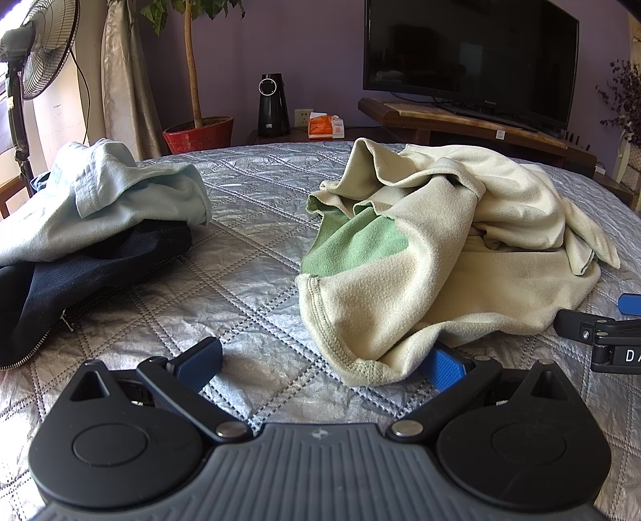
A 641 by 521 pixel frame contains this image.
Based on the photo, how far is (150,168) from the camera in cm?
19.3

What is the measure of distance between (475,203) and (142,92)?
3.721 feet

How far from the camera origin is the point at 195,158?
1.427 feet

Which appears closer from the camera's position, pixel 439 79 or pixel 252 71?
pixel 439 79

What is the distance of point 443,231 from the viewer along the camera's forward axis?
16.0 centimetres

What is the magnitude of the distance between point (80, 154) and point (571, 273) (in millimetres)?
462

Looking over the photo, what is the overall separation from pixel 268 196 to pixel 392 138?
2.984 feet

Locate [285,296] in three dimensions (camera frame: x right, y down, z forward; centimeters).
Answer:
(-2.1, 1.6, 18.6)

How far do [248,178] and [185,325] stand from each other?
237 millimetres

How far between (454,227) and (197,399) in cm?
16.1

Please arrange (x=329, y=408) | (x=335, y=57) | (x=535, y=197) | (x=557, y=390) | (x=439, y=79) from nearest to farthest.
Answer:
(x=557, y=390), (x=329, y=408), (x=535, y=197), (x=439, y=79), (x=335, y=57)

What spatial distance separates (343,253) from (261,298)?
61mm

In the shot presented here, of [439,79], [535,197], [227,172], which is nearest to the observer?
[535,197]

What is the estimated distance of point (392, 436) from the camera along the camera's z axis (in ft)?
0.188

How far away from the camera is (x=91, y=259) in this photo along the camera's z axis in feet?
0.524

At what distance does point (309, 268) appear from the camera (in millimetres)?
197

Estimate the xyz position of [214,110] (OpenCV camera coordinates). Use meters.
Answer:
(-0.466, -0.725, 1.140)

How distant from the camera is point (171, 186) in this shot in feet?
0.692

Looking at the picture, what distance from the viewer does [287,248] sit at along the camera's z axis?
0.753ft

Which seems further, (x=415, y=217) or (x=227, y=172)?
(x=227, y=172)

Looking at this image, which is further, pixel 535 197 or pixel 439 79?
pixel 439 79

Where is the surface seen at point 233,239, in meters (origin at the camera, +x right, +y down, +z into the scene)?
(-0.071, -0.026, 0.239)

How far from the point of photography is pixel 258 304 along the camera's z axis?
0.593 ft
